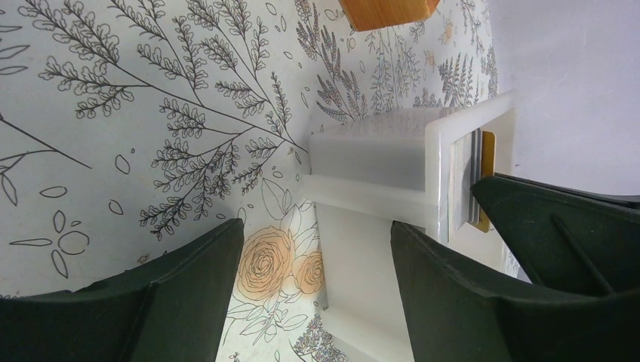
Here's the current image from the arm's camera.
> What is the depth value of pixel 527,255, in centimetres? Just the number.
15.6
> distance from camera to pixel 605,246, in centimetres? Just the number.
14.4
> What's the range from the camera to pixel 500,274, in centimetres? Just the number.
8.5
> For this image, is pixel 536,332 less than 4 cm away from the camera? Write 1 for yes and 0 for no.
0
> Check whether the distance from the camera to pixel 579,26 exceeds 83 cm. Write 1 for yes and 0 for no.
0
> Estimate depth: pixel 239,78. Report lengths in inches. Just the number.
5.5
